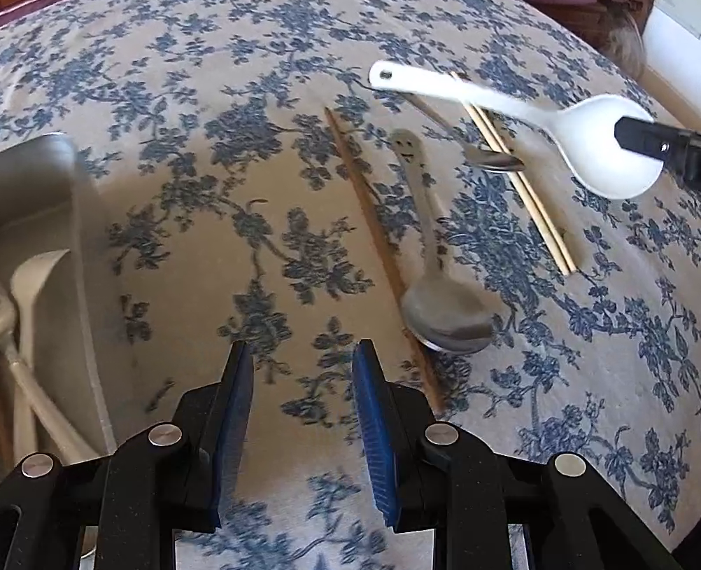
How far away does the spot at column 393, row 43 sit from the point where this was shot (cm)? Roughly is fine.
35 cm

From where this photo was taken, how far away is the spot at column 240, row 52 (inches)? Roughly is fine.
13 in

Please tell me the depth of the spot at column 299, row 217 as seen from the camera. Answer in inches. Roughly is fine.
9 in

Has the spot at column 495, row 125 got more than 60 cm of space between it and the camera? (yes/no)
No

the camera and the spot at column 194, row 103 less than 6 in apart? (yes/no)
No

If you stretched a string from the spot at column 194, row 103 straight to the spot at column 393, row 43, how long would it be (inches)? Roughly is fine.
7 in

